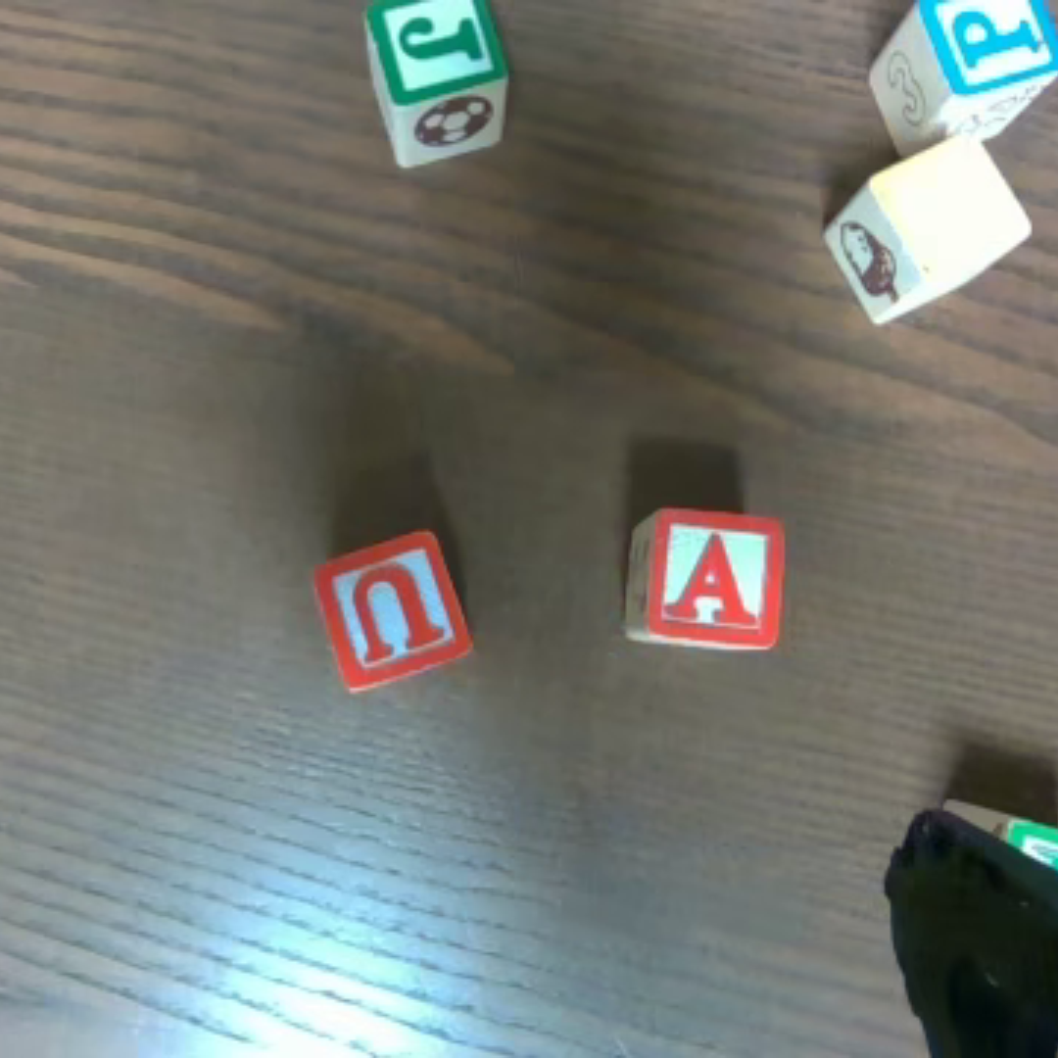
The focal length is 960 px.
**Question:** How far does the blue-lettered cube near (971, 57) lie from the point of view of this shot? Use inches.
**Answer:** about 9.2 in

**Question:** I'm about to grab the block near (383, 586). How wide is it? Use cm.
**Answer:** about 3.1 cm

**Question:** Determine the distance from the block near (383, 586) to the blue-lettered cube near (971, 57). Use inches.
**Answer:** about 7.6 in

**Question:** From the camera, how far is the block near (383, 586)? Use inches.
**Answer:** about 8.6 in

